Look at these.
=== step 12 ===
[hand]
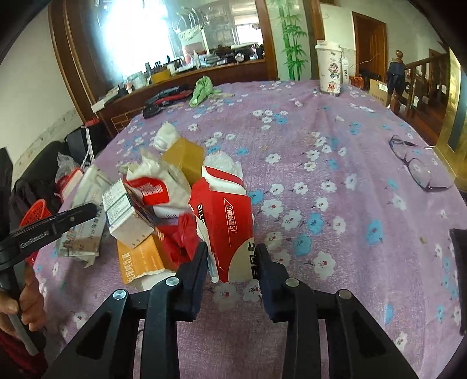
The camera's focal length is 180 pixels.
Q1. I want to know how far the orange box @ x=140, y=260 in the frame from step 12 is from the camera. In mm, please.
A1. 153 millimeters.

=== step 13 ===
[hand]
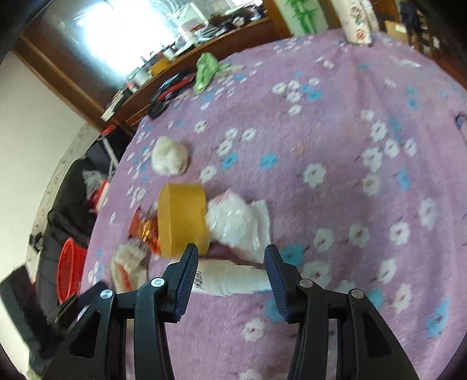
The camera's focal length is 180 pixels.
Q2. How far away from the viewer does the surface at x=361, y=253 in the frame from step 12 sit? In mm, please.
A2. 130 millimeters.

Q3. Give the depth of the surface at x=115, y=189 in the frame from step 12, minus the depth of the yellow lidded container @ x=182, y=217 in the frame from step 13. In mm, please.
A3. 42 millimeters.

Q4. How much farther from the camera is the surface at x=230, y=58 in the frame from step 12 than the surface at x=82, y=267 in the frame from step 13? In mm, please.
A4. 298 millimeters.

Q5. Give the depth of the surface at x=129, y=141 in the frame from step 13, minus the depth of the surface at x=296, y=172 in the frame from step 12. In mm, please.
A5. 957 millimeters.

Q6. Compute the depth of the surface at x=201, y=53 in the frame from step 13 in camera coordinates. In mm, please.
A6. 547 millimeters.

